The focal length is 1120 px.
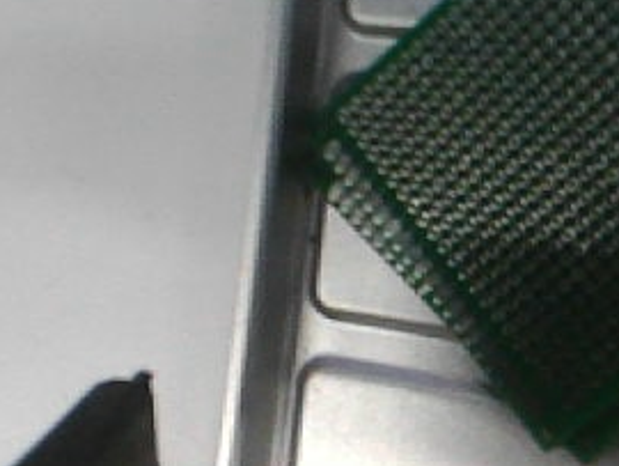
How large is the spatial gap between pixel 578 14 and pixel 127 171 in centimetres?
7.8

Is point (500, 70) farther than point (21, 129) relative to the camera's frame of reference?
No

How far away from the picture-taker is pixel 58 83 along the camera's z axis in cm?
19.3

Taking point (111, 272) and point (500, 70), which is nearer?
point (500, 70)

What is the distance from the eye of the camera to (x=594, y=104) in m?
0.156

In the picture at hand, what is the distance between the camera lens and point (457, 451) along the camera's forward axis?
165 mm

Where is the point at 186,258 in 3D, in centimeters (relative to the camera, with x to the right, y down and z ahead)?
(-2.0, 0.4, 18.4)

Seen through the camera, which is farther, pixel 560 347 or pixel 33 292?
pixel 33 292

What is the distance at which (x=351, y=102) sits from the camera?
169 millimetres

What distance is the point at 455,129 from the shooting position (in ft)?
0.537

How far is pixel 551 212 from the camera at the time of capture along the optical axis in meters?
0.159

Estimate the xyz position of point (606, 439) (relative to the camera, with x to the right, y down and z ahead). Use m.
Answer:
(0.041, 0.029, 0.156)

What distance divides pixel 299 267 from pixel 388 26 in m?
0.039

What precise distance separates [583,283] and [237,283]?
5.5cm

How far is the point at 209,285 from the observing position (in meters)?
0.182

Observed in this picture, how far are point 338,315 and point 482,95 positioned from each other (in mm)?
40

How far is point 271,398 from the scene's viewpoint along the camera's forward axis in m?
0.176

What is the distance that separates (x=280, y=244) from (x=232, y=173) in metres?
0.015

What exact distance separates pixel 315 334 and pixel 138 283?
3.3 cm

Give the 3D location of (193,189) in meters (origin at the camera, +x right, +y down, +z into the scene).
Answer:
(-0.019, -0.007, 0.183)

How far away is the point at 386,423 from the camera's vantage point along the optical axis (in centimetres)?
16.9
